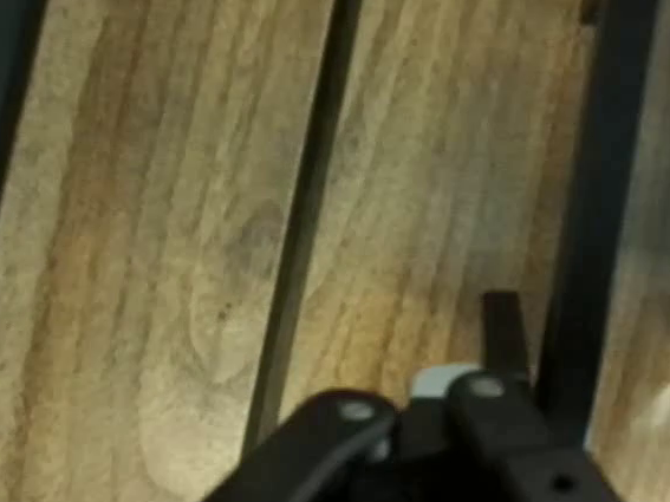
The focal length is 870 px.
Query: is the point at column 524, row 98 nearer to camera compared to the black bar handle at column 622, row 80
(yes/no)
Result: no
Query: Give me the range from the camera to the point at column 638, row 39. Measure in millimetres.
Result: approx. 148 millimetres
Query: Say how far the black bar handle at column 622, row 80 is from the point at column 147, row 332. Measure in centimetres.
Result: approx. 10.2 centimetres
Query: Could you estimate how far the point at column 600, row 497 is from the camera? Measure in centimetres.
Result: approx. 9.1 centimetres
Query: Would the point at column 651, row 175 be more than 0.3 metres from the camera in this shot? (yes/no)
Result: no
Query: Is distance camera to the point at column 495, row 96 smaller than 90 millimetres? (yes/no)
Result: no
